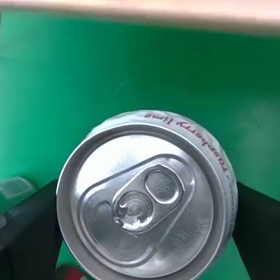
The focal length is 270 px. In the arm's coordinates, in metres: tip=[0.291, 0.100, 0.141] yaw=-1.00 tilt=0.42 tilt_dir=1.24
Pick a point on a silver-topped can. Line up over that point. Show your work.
Silver-topped can: pixel (144, 192)
Where the gripper would land: (147, 192)
Offset right in the picture: about 0.005 m
Offset up in the picture: about 0.005 m
Picture right, in the arm's axes = (cos(yaw), sin(yaw)) = (cos(-1.00), sin(-1.00)) = (0.540, -0.841)
Picture up, in the arm's axes = (-sin(yaw), cos(yaw)) = (0.841, 0.540)
Move = offset right * picture right + offset up * picture up = 0.005 * (0.540, -0.841) + 0.005 * (0.841, 0.540) = (0.007, -0.002) m
Goal = tip + move = (0.291, 0.100) + (0.007, -0.002) = (0.298, 0.098) m
Distance to move = sqrt(0.007^2 + (-0.002)^2) = 0.007 m
Lined up before moving (within 0.02 m)? 0.007 < 0.02, so yes
